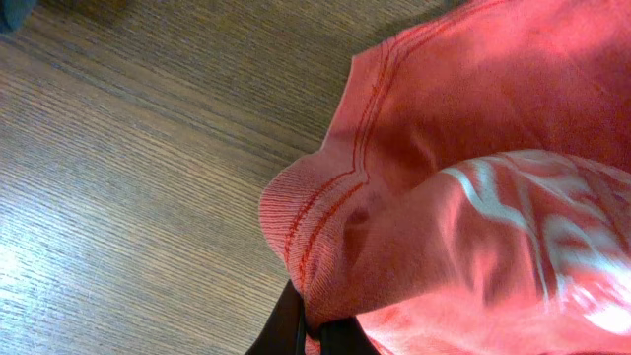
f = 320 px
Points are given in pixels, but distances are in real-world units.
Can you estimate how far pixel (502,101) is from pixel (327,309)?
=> 164 mm.
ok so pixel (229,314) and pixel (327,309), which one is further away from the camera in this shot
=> Pixel (229,314).
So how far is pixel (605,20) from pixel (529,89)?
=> 55 mm.
